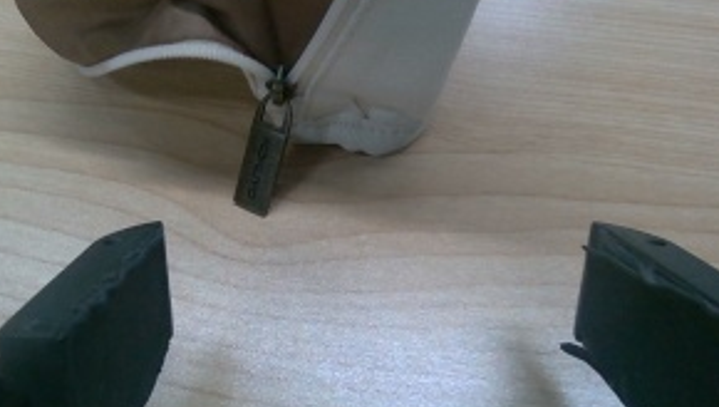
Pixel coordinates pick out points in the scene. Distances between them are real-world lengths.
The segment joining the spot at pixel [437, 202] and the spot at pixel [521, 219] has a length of 2.1 cm.
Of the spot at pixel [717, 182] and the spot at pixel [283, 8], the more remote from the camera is the spot at pixel [717, 182].
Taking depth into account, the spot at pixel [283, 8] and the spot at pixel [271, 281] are 6.0 cm apart.
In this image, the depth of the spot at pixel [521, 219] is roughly 13.5 cm.
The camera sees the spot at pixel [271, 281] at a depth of 12.5 cm.
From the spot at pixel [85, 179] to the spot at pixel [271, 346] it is 6.9 cm.
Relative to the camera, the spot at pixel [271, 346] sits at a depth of 11.7 cm.
